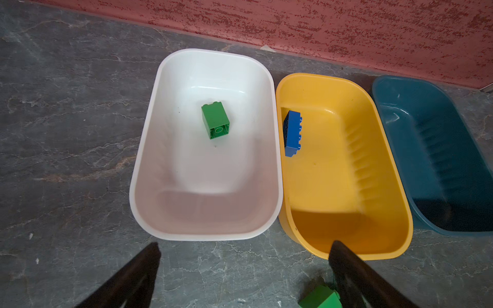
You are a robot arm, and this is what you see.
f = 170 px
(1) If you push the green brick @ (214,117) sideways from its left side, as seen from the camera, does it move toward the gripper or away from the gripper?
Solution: Toward the gripper.
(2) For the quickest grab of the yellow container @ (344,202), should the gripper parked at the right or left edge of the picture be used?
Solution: Right.
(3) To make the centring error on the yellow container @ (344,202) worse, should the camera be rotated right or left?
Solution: Left.
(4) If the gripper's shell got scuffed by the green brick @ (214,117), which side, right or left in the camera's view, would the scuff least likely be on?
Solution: Right.
